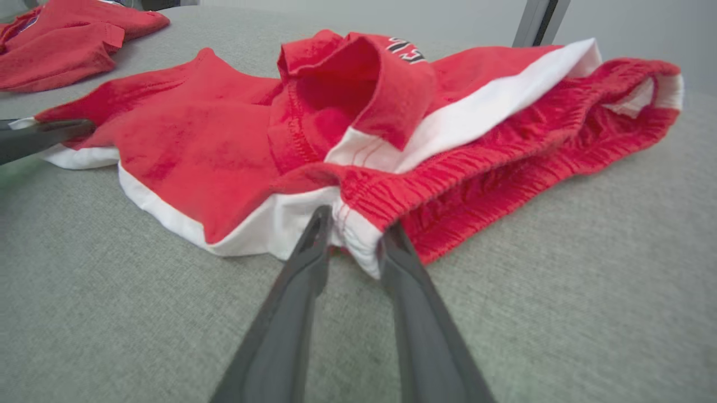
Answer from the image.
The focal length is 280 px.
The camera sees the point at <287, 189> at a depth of 10.4 centimeters.
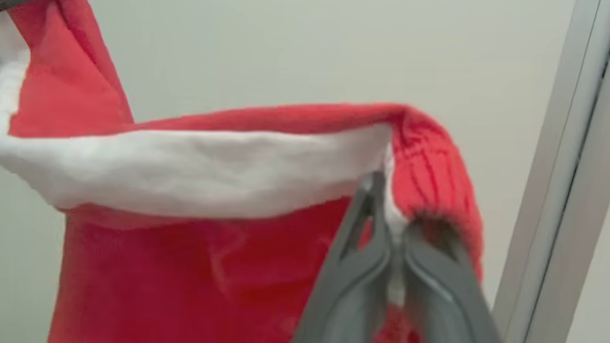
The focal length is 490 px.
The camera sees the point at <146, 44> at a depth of 68.4 centimeters.
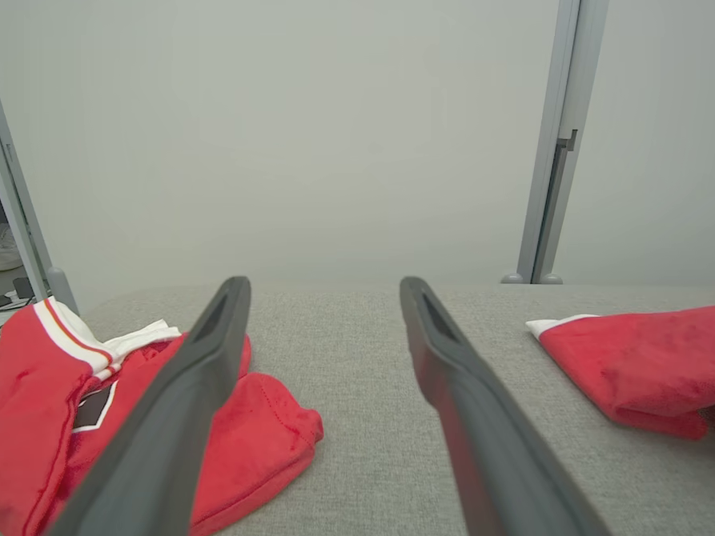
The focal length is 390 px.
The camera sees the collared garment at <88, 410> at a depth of 21.8 centimeters.
